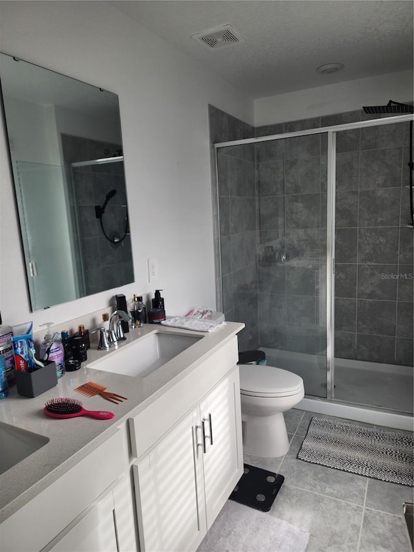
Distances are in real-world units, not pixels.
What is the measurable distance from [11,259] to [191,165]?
1490 millimetres

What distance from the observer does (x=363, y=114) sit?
10.4ft

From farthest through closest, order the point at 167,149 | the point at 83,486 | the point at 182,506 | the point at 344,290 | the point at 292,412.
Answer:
the point at 344,290
the point at 292,412
the point at 167,149
the point at 182,506
the point at 83,486

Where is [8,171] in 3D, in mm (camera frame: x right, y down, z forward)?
(-728, -381, 1401)

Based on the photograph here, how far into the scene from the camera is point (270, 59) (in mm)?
2607

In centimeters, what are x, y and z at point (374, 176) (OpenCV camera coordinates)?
(140, -83, 320)

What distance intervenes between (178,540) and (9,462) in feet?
2.42

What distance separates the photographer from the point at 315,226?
9.12 ft

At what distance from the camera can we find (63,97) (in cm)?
163

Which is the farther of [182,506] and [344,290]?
[344,290]

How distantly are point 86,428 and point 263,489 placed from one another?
1.40m

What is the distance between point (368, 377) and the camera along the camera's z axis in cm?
326

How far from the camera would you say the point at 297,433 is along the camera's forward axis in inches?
101

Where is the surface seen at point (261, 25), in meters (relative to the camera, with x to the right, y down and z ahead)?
(0.30, -1.40, 2.14)

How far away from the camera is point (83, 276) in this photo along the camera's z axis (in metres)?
1.75

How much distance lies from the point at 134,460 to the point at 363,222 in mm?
2814

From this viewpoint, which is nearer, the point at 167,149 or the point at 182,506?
the point at 182,506

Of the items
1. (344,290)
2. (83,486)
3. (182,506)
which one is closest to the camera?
(83,486)

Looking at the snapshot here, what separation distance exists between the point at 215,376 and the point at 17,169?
1.16 meters

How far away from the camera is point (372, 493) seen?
2020 millimetres

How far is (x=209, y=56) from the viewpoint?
2.51 meters

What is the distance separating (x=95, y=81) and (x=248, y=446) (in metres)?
2.22

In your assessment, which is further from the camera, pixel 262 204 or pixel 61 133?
pixel 262 204
